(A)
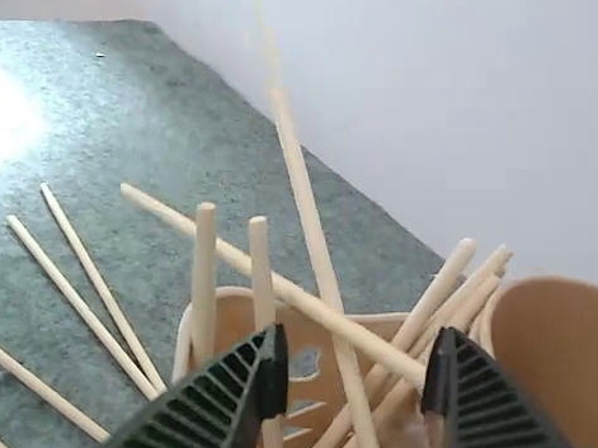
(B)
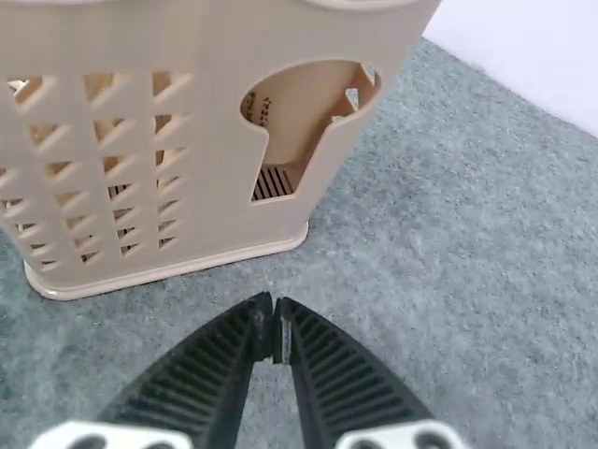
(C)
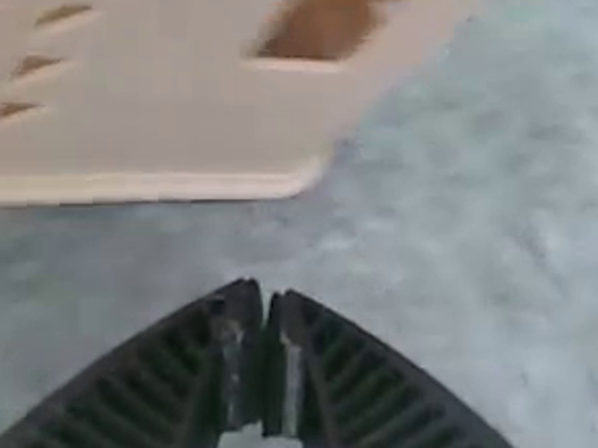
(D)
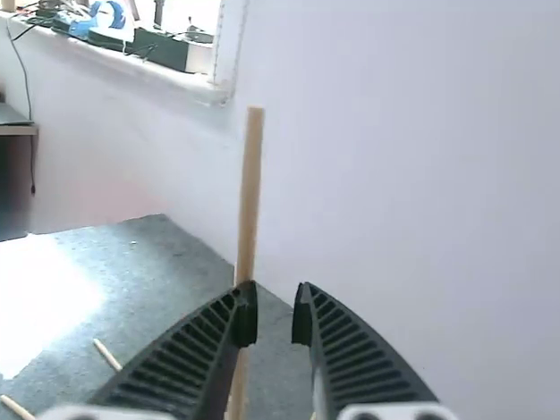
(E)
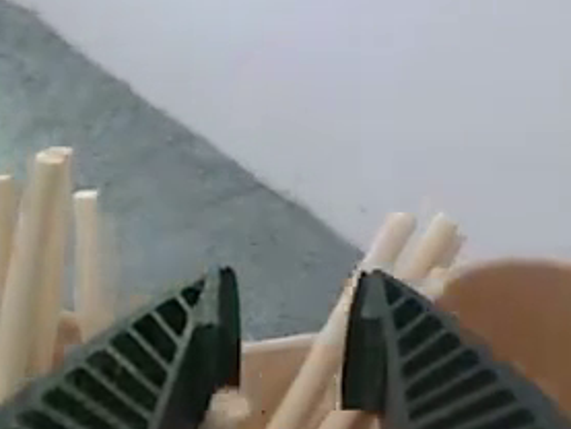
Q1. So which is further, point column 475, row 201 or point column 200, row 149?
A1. point column 200, row 149

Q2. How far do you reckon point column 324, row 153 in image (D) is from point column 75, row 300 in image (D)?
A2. 37.6 cm

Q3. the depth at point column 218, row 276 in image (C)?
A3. 20.2 cm

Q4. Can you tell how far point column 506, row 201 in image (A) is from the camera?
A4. 46.9 cm

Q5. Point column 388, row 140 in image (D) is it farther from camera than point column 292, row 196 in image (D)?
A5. no

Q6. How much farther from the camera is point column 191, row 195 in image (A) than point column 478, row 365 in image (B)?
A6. 21.4 cm

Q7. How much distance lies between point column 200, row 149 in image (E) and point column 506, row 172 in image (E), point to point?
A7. 20.0 cm

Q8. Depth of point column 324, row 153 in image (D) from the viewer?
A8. 54.7 cm

